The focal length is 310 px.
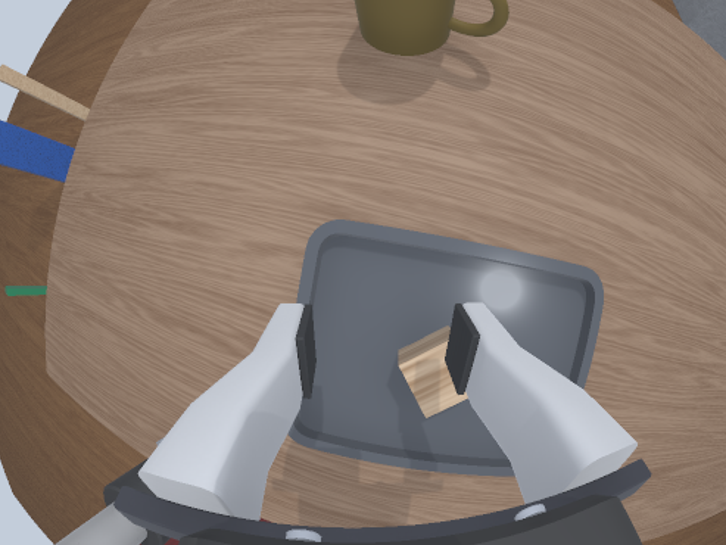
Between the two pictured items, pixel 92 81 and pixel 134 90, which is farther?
pixel 92 81

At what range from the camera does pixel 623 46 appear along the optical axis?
0.526ft

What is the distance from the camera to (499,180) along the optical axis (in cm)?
17.5

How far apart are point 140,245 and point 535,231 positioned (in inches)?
11.35

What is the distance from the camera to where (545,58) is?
0.561ft

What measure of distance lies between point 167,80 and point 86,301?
0.223 metres

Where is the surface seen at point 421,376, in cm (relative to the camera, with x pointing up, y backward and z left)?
(-5.1, -14.4, -2.9)

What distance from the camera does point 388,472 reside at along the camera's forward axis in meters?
0.179

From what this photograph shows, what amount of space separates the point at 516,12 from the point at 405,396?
0.313 metres

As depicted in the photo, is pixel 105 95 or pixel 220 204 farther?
pixel 105 95

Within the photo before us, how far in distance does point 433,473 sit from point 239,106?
297mm

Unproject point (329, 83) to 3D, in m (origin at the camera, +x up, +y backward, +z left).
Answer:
(0.133, -0.189, 0.023)

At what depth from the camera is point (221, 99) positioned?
19.9cm

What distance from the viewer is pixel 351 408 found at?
0.590ft

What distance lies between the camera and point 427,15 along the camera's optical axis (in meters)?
0.142

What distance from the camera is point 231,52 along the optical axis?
200mm

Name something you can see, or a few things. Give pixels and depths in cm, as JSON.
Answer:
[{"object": "tray", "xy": [408, 307], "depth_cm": 17.7}, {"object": "cube", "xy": [429, 373], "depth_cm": 14.3}, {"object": "mug", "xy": [418, 18], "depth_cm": 14.4}]
